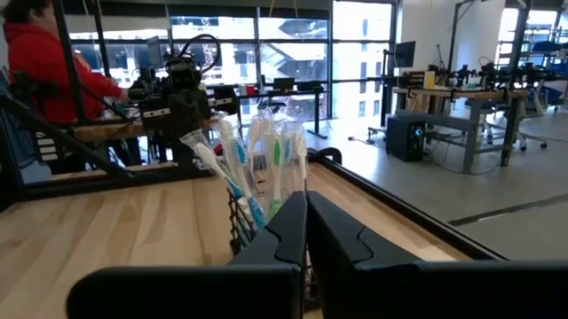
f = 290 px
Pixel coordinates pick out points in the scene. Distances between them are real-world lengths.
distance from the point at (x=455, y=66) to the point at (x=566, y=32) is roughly 8.0 feet
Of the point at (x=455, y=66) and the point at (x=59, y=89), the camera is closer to the point at (x=59, y=89).
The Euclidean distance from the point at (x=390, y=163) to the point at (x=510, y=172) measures 3.7 feet.
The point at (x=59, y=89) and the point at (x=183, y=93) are 5.2 feet apart.
